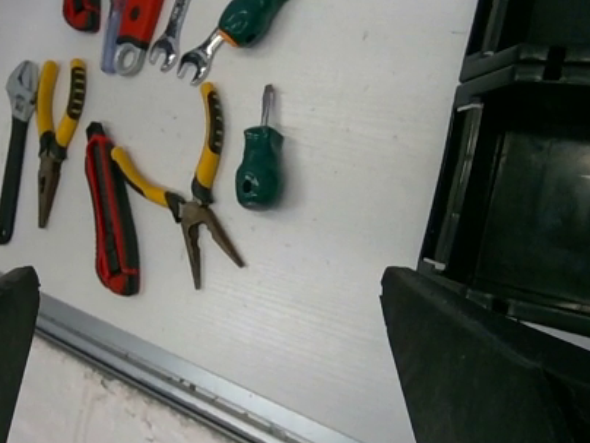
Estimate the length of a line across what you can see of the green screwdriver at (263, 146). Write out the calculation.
Real size ≈ 2.8 cm
Opposite edges: (244, 146), (282, 146)
Size in the image = 282 - 244 = 38 px
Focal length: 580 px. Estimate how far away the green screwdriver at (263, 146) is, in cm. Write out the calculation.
Depth = focal length × real size / size in the image = 580 × 2.8 / 38 = 42.7 cm
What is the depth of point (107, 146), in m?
0.507
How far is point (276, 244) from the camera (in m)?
0.418
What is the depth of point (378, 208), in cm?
38.0
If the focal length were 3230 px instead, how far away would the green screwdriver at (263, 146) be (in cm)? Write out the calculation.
Depth = focal length × real size / size in the image = 3230 × 2.8 / 38 = 238.0 cm
